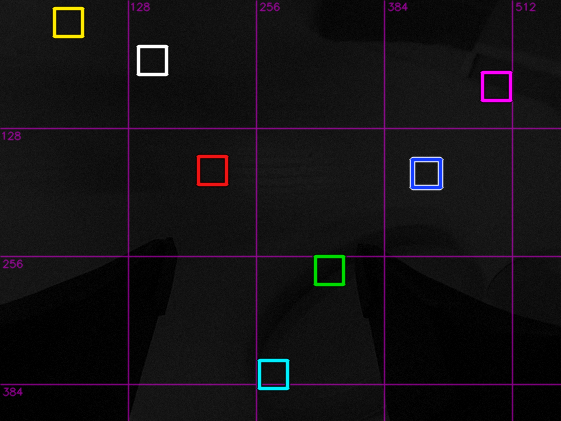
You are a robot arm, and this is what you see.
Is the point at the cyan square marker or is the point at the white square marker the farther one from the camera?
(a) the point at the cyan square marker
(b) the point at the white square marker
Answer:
a
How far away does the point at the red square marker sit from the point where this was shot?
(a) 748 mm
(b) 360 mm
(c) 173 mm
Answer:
c
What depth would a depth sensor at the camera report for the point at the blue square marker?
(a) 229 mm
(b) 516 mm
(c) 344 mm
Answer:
a
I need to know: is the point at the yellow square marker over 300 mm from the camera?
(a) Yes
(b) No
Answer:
b
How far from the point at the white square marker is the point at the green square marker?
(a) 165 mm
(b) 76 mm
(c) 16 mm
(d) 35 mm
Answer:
a
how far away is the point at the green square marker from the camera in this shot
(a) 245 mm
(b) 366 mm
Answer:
a
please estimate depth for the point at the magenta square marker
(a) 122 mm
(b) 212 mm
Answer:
b
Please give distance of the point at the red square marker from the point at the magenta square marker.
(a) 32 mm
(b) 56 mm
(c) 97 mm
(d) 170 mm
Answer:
d
